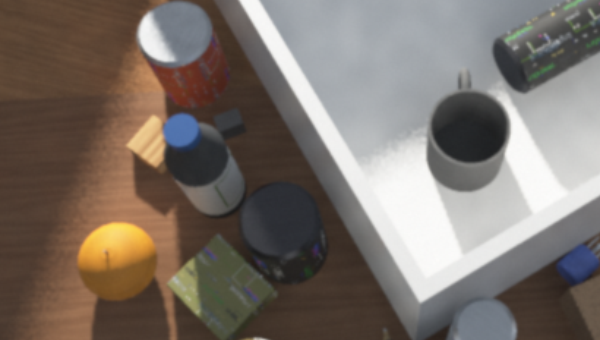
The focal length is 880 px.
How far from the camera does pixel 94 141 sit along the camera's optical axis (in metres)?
0.966

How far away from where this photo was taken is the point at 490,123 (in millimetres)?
896

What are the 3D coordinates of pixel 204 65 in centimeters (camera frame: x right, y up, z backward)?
(-9.5, 10.5, -88.6)

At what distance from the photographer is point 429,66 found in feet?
3.119

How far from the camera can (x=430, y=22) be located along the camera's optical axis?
0.968m

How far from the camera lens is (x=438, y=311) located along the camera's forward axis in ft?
2.441

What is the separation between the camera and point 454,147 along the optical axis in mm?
914

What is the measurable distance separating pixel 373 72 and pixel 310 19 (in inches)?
3.82

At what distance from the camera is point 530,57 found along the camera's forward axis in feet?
2.865

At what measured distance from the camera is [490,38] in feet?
3.130

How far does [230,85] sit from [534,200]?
350mm

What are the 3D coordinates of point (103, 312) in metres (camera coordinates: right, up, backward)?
(-0.192, -0.139, -0.904)

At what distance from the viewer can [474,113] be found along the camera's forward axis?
35.36 inches

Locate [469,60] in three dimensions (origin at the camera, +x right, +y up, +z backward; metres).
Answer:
(0.185, 0.119, -0.948)
